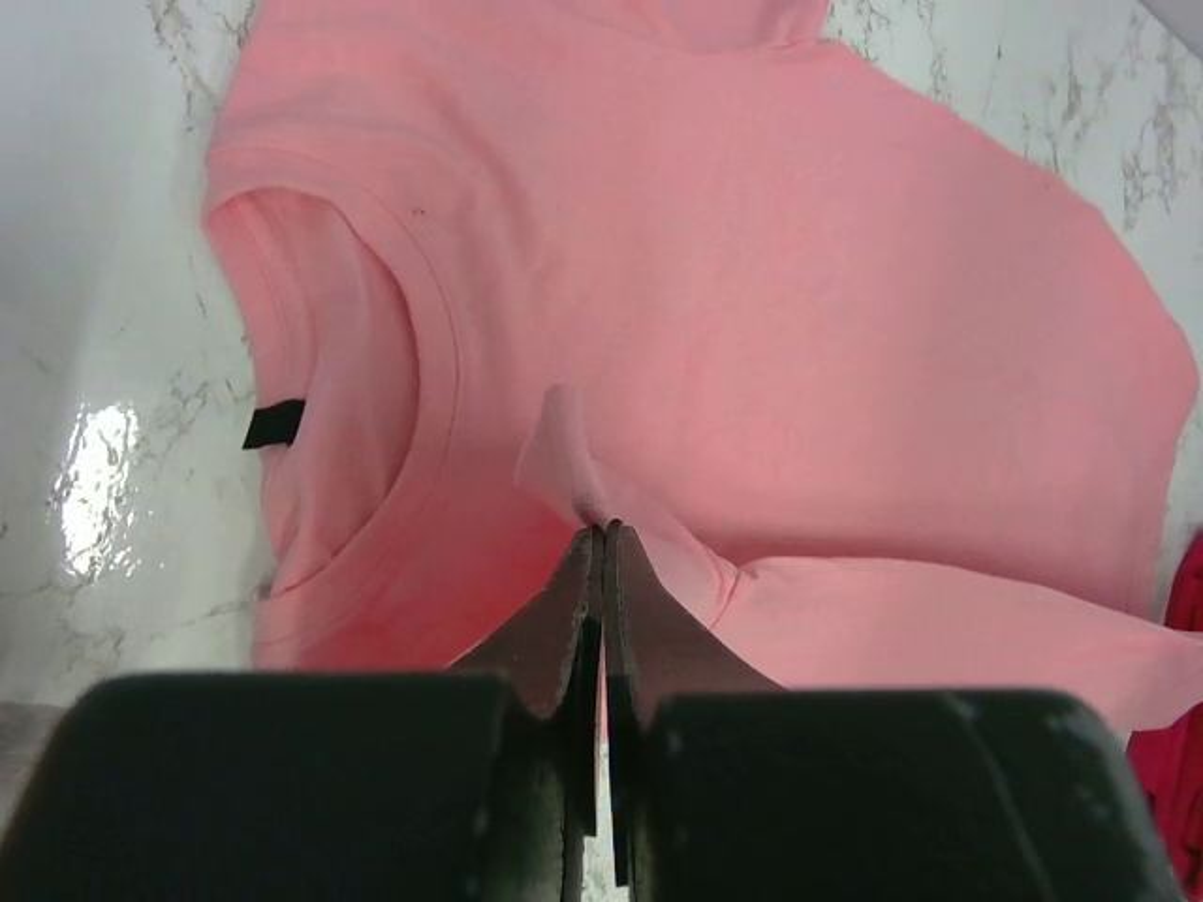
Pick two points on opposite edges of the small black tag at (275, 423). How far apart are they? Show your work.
Actual span ≈ 1.7 cm
Endpoints: (248, 427), (298, 421)
Apparent span = sqrt((298 - 248)^2 + (427 - 421)^2) = 50 px
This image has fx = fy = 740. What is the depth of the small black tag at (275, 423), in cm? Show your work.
Depth = focal length * actual span / apparent span = 740 * 1.7 / 50 = 25.2 cm
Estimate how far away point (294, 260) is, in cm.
26.1
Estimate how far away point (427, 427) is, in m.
0.28
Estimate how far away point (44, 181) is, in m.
0.23
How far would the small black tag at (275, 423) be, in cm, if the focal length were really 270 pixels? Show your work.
Depth = focal length * actual span / apparent span = 270 * 1.7 / 50 = 9.2 cm
